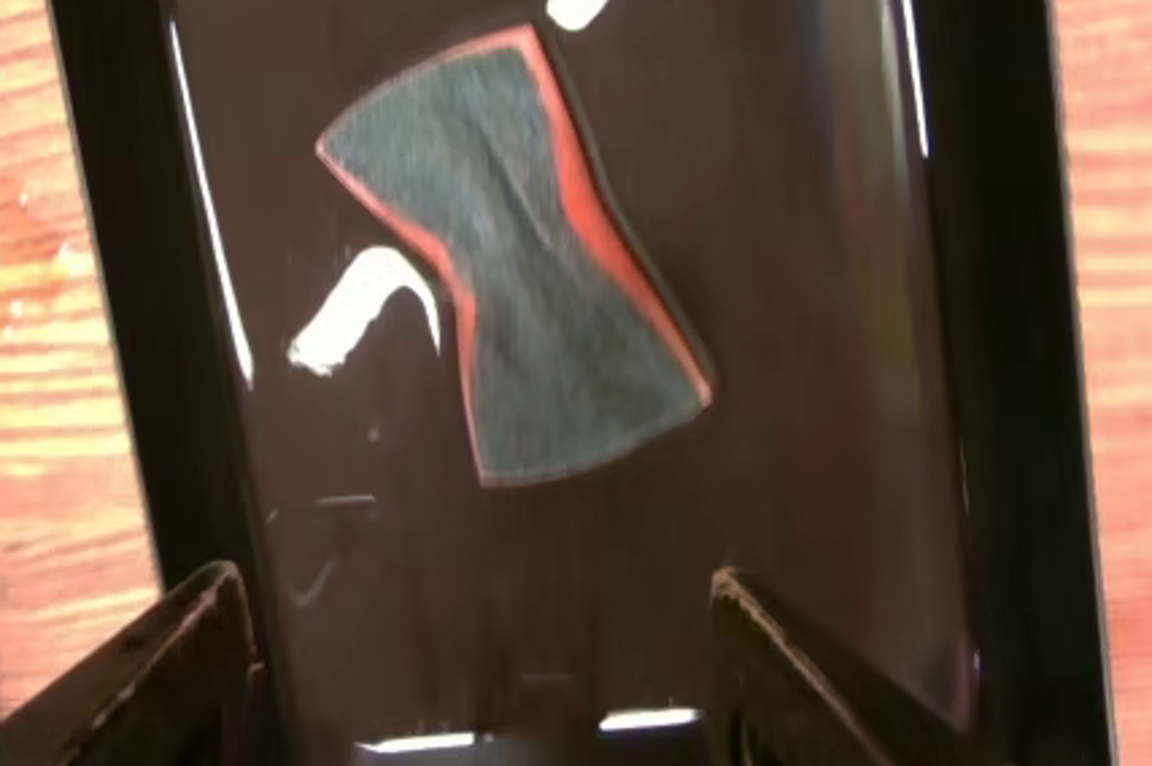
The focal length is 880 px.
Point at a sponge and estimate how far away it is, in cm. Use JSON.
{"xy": [454, 152], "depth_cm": 17.8}
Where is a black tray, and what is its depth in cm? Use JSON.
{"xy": [986, 214], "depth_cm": 18.7}
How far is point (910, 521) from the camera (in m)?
0.205
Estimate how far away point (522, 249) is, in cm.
17.9
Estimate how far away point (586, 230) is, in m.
0.187
